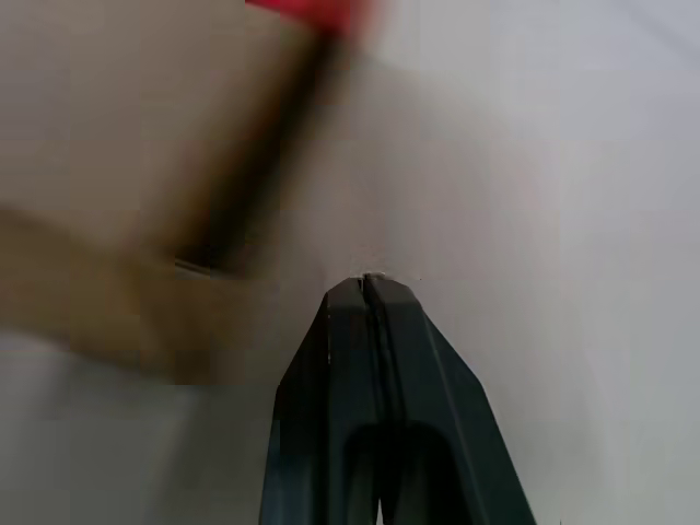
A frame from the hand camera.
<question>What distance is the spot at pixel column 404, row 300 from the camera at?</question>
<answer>roughly 0.073 m</answer>
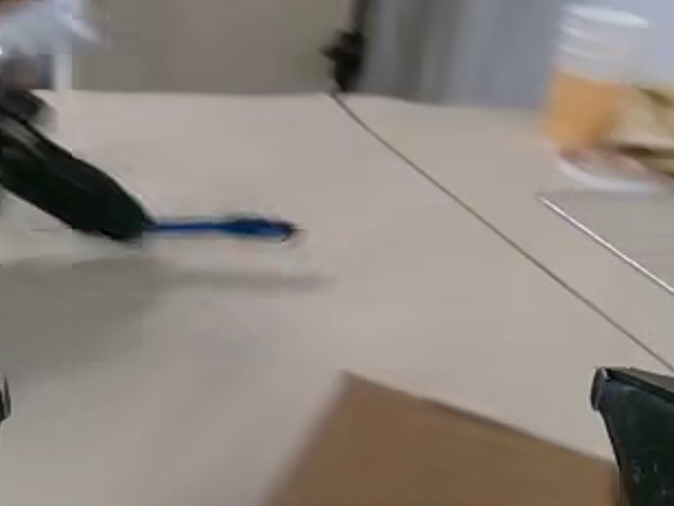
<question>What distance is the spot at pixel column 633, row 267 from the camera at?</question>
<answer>roughly 0.561 m</answer>
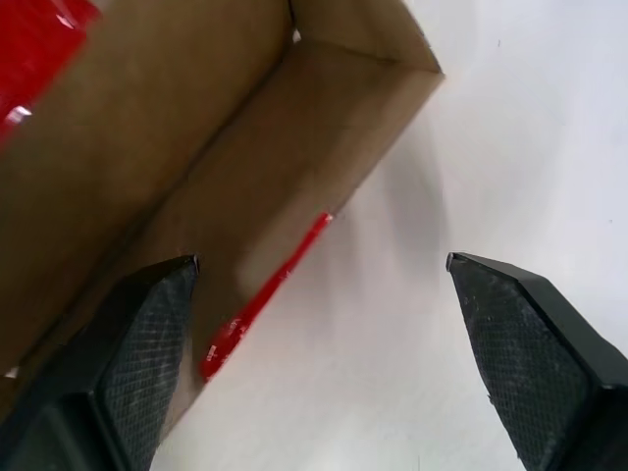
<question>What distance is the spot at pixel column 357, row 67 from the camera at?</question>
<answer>roughly 0.114 m</answer>
